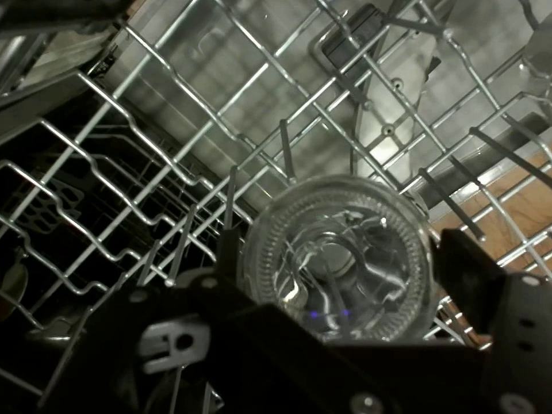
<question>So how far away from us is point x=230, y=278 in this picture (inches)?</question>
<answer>approximately 4.9 in</answer>
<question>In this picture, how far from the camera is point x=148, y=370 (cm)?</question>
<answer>approximately 10.9 cm</answer>
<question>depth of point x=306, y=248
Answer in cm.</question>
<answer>approximately 15.6 cm</answer>
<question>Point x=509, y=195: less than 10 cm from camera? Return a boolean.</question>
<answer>false</answer>
